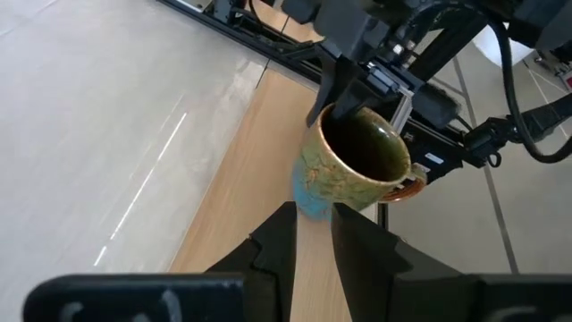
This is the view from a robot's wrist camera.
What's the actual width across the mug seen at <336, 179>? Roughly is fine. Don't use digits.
five inches
